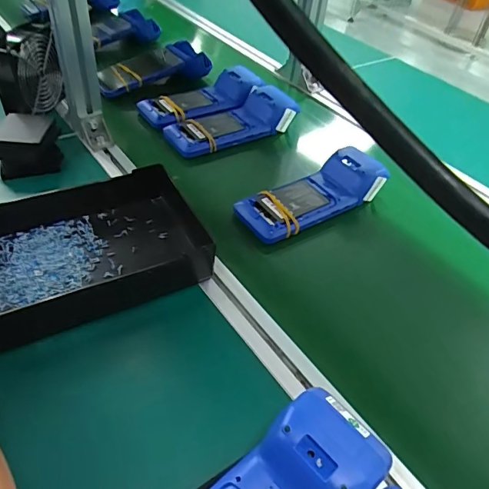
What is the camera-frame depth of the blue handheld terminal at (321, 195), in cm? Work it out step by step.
Edges: (249, 229), (379, 162)
True span parallel to the image plane ≈ 20.2 cm
Apparent span = sqrt((379 - 249)^2 + (229 - 162)^2) = 146 px
Focal length ≈ 440 px
Distance from the camera = focal length * true span / apparent span = 440 * 20.2 / 146 = 60.9 cm
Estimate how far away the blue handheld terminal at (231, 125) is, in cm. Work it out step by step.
Edges: (165, 140), (297, 103)
True span parallel to the image plane ≈ 22.7 cm
Apparent span = sqrt((297 - 165)^2 + (140 - 103)^2) = 137 px
Distance from the camera = focal length * true span / apparent span = 440 * 22.7 / 137 = 72.9 cm
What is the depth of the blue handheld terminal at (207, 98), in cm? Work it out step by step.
Edges: (145, 120), (259, 77)
True span parallel to the image plane ≈ 21.3 cm
Apparent span = sqrt((259 - 145)^2 + (120 - 77)^2) = 122 px
Distance from the camera = focal length * true span / apparent span = 440 * 21.3 / 122 = 76.8 cm
